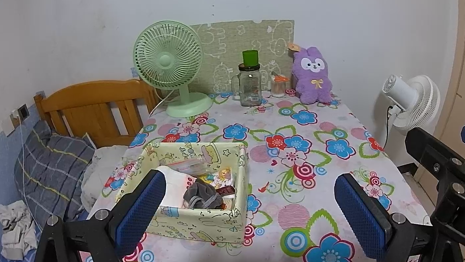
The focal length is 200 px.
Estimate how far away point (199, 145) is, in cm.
37.1
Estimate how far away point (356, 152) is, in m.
0.46
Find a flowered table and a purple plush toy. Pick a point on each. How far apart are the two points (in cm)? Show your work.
Flowered table: at (293, 174), depth: about 41.8 cm
Purple plush toy: at (312, 78), depth: about 68.6 cm
Offset in the image plane: about 28.5 cm
Depth offset = 68.6 - 41.8 = 26.8 cm
Total distance = sqrt(offset in the image plane^2 + depth offset^2) = sqrt(28.5^2 + 26.8^2) = 39.1 cm
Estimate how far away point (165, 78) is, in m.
0.56
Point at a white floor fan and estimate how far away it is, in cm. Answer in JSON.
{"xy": [412, 101], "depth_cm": 65.8}
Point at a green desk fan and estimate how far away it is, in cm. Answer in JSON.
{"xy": [170, 68], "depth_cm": 54.3}
